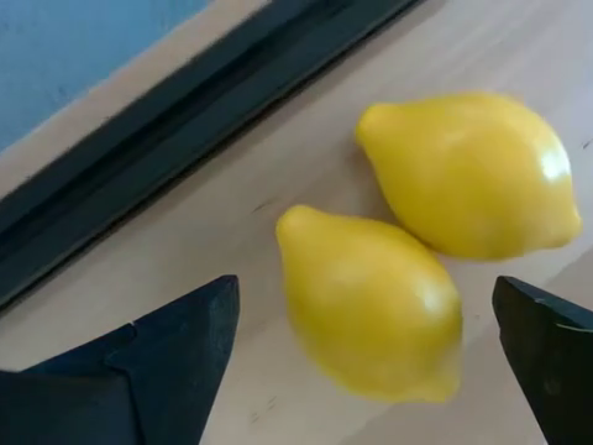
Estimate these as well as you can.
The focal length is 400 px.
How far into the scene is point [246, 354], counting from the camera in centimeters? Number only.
12.9
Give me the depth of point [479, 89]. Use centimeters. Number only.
12.7
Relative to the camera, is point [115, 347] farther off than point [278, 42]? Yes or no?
no
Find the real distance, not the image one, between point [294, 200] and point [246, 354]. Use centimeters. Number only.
5.1
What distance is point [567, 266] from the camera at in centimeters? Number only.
12.9
